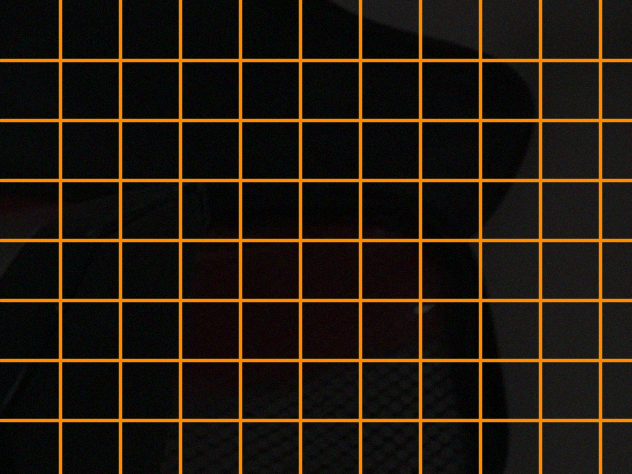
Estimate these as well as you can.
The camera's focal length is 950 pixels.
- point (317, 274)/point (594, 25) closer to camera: point (317, 274)
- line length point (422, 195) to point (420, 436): 93 millimeters
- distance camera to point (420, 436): 261 millimeters
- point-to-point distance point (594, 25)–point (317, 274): 180 millimeters
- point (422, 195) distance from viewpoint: 324 millimeters
